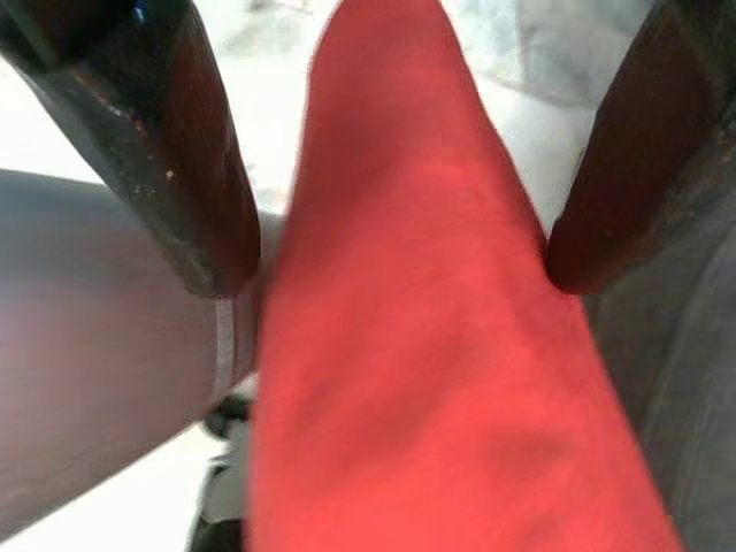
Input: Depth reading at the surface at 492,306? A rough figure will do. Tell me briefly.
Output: It's 8 cm away.
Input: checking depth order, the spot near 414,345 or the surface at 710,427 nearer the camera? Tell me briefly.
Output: Pretty sure it's the spot near 414,345.
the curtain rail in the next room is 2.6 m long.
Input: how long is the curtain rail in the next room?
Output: the curtain rail in the next room is 2.6 m long.
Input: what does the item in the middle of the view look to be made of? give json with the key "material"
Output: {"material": "fabric"}
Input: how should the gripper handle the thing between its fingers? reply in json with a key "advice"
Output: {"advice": "keep a gentle, steady grip on both sides and lift slowly so it doesn't slip or snag"}
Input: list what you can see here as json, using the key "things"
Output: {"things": ["two dark gripper fingers", "red cloth-like item", "dark greyish-brown shape with a pale band", "dark grey surface on the right", "blurry black and grey object", "pale background surface"]}
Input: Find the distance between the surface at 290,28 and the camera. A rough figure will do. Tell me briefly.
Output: Its depth is about 66 cm.
